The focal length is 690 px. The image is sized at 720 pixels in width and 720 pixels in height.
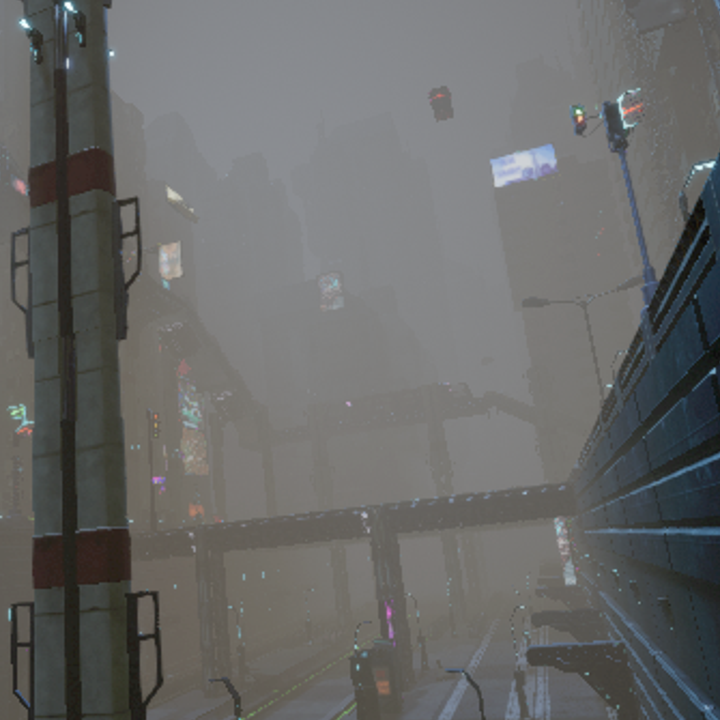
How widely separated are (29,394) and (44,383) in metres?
59.7

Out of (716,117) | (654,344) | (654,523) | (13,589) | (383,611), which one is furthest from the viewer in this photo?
(716,117)

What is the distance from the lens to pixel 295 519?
52.4m

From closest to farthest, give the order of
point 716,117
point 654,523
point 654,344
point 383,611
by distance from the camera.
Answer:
point 654,344 < point 654,523 < point 383,611 < point 716,117

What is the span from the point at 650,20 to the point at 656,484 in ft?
138

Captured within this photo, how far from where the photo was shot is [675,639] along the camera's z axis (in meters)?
15.8

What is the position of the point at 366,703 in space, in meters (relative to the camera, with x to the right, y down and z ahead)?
(0.20, 18.34, 35.70)

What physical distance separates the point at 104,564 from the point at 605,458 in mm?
15500

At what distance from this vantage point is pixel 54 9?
17798mm

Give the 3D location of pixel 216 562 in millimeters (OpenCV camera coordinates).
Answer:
(-11419, 15898, 52002)

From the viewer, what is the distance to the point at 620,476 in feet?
62.5

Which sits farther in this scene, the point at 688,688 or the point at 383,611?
the point at 383,611

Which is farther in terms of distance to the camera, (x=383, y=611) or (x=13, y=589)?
(x=13, y=589)

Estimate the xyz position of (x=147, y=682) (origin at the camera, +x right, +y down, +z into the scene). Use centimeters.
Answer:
(-1835, 2770, 5590)

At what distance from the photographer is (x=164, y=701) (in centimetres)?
4709

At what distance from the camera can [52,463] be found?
14534 millimetres

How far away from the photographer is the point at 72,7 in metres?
16.8

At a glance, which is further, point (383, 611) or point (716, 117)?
point (716, 117)

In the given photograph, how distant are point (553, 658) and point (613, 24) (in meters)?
78.5

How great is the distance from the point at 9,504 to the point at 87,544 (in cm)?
6079

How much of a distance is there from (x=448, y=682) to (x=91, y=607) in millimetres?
38482

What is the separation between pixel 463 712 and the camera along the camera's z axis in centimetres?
3776

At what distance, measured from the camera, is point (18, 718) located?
145 feet
